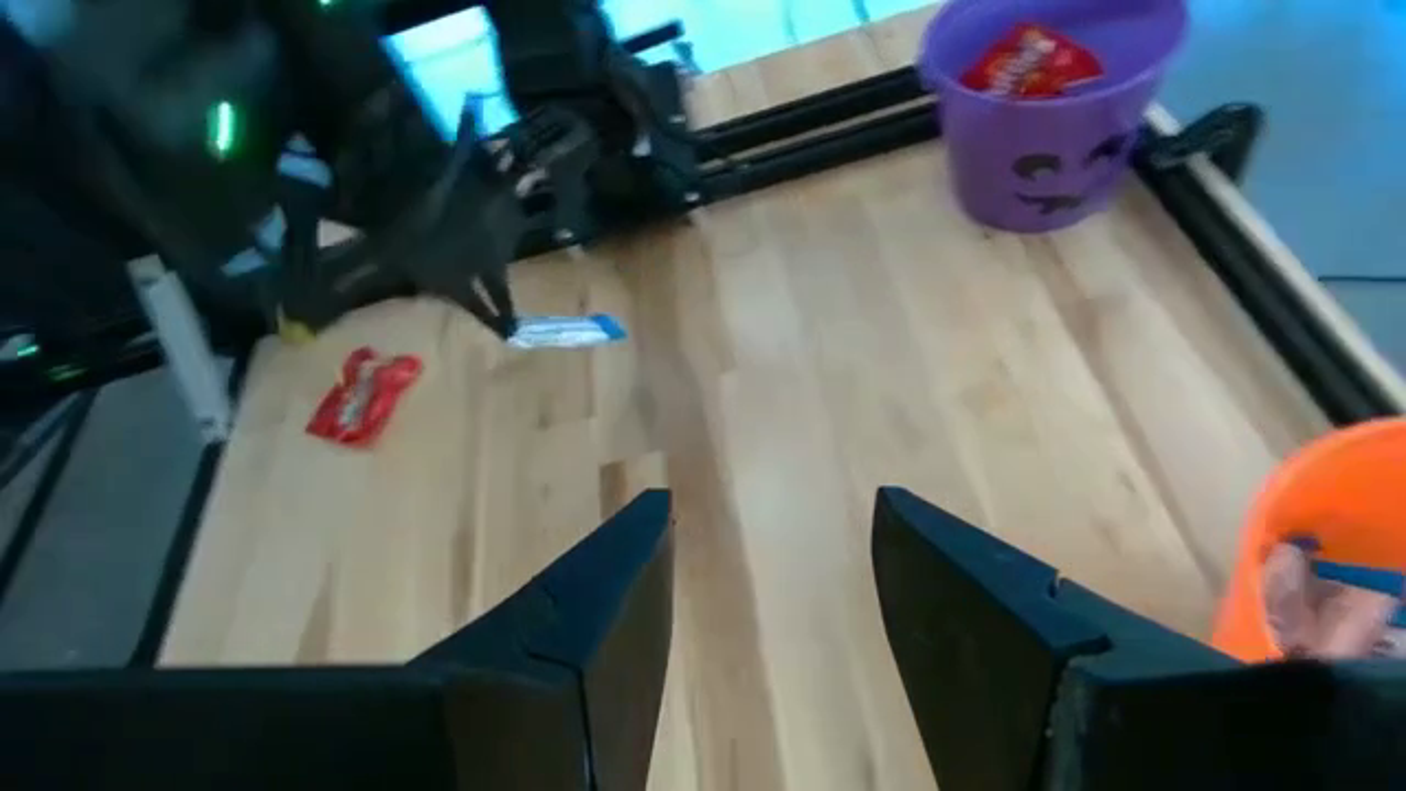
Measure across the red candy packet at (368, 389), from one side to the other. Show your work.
Real span ≈ 7.5 cm
Edges: (338, 442), (387, 359)
Span in pixels = √((387 − 338)² + (442 − 359)²) = 96 px
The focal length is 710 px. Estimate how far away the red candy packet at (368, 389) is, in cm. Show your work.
Depth = focal length × real span ÷ span in pixels = 710 × 7.5 ÷ 96 = 55.5 cm
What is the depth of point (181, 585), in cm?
50.3
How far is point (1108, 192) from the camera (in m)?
0.476
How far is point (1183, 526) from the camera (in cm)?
36.4
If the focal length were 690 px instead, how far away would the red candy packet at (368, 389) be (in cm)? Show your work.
Depth = focal length × real span ÷ span in pixels = 690 × 7.5 ÷ 96 = 53.9 cm
